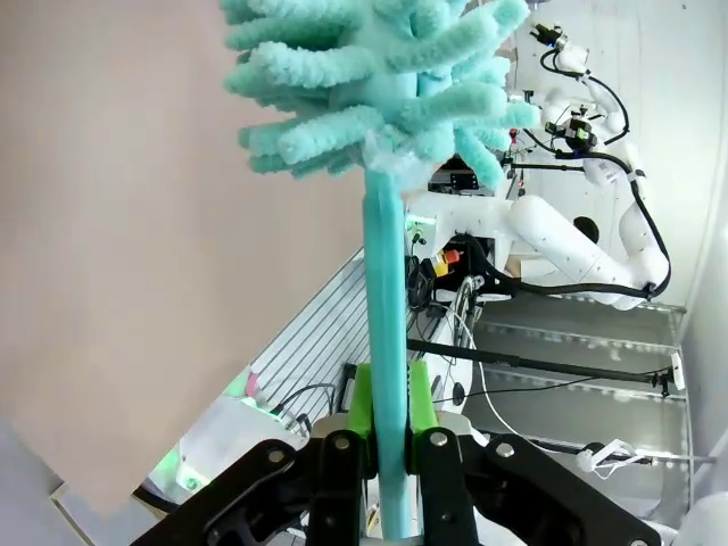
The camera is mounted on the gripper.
(1) How far is pixel (626, 462) from where the picture was taken?
[A] 9 ft
[B] 1 ft
[C] 4 ft
[D] 2 ft
Solution: C
(2) From this vantage point, how far off is pixel (675, 97)?
[A] 12 ft
[B] 6 ft
[C] 4 ft
[D] 8 ft
Solution: D
(3) how far away is pixel (436, 284) from the camera in this shot
[A] 4 ft
[B] 2 ft
Solution: A
(4) Depth of pixel (531, 82) from the viewer?
[A] 9 ft
[B] 6 ft
Solution: A
(5) the camera and pixel (648, 418) more than 4 ft apart?
[A] Yes
[B] No
Solution: A
(6) Next, the distance between pixel (340, 495) and pixel (626, 462).
[A] 3 ft
[B] 6 ft
Solution: B
(7) Does the gap between the lens and pixel (340, 495) exceed 0.6 ft?
[A] No
[B] Yes
Solution: A
(8) Determine whether pixel (26, 441) is located at a distance greater than 0.4 ft from the camera.
[A] Yes
[B] No
Solution: A
